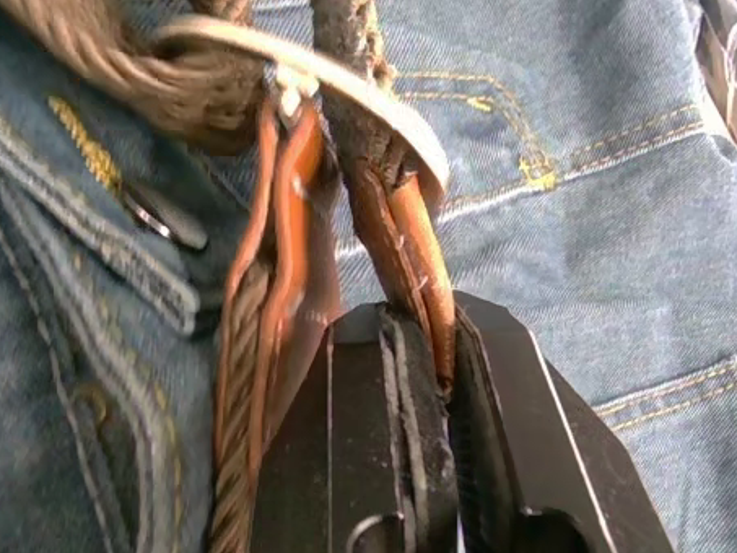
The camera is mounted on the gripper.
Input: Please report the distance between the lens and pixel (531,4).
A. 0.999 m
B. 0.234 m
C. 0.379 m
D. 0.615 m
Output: B
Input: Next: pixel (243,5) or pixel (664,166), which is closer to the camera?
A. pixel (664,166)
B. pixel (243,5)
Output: B
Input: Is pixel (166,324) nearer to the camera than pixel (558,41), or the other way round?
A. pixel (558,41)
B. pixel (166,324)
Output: B
